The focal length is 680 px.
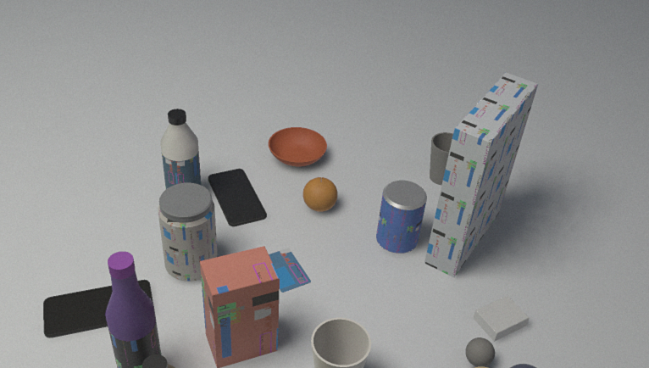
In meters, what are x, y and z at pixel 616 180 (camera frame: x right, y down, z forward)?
(0.593, -0.008, 1.376)

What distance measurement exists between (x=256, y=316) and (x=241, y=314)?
0.080ft

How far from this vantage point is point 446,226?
3.578 feet

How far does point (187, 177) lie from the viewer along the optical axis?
46.73 inches

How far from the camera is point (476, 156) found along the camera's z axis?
0.987 m

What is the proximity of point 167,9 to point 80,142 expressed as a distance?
0.600m

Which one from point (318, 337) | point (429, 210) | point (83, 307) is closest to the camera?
point (318, 337)

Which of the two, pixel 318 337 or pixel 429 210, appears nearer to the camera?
pixel 318 337

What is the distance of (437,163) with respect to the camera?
50.95 inches

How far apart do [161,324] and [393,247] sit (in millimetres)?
400

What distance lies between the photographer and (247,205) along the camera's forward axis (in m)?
1.237

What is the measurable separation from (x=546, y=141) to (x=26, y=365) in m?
1.085

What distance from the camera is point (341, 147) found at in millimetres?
1401

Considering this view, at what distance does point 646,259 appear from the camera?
120.3 centimetres

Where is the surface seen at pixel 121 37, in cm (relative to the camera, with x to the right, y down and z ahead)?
(-49.8, -35.9, 169.0)

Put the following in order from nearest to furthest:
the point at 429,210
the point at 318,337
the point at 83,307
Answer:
the point at 318,337 < the point at 83,307 < the point at 429,210

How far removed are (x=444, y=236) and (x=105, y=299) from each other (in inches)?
21.28

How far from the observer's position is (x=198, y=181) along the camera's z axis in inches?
47.87

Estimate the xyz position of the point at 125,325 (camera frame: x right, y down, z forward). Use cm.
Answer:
(-24.6, 17.5, 85.2)

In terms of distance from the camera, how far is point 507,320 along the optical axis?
41.42 inches

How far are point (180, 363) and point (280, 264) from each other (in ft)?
0.788
